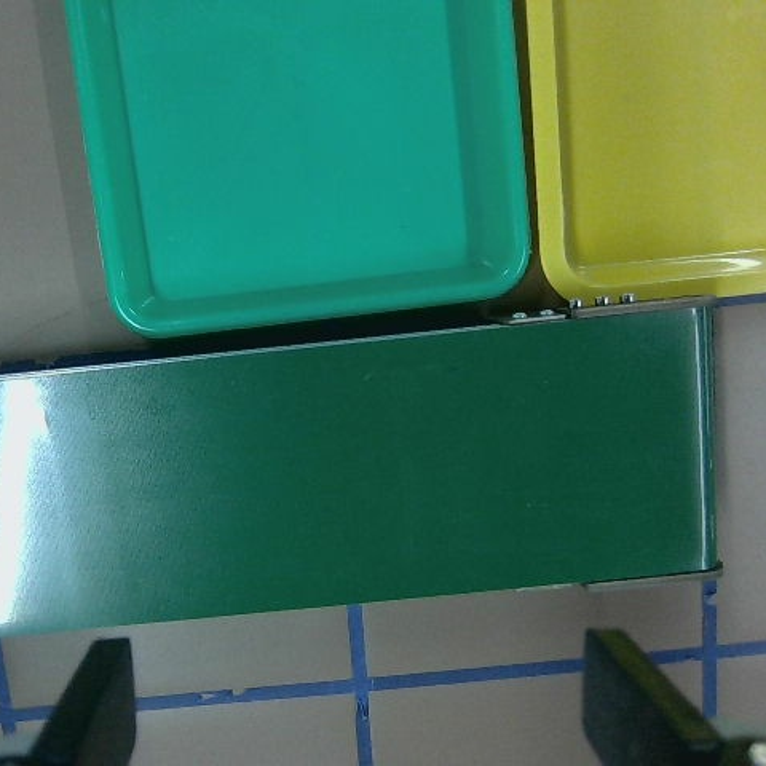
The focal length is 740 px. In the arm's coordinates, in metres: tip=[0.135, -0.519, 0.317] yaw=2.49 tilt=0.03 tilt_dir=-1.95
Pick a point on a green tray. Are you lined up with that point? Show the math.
Green tray: at (307, 158)
Where the gripper would land: (325, 450)
Offset right in the picture ~ -0.006 m
Offset up in the picture ~ 0.171 m
Picture right, in the arm's axes = (cos(yaw), sin(yaw)) = (cos(2.49), sin(2.49)) = (-0.795, 0.606)
Picture up, in the arm's axes = (-sin(yaw), cos(yaw)) = (-0.606, -0.795)
Move = offset right * picture right + offset up * picture up = -0.006 * (-0.795, 0.606) + 0.171 * (-0.606, -0.795) = (-0.099, -0.140) m
Goal = tip + move = (0.135, -0.519) + (-0.099, -0.140) = (0.036, -0.659) m
Distance to move = sqrt((-0.099)**2 + (-0.140)**2) = 0.171 m
Lined up (within 0.02 m)? 0.171 >= 0.02, so no
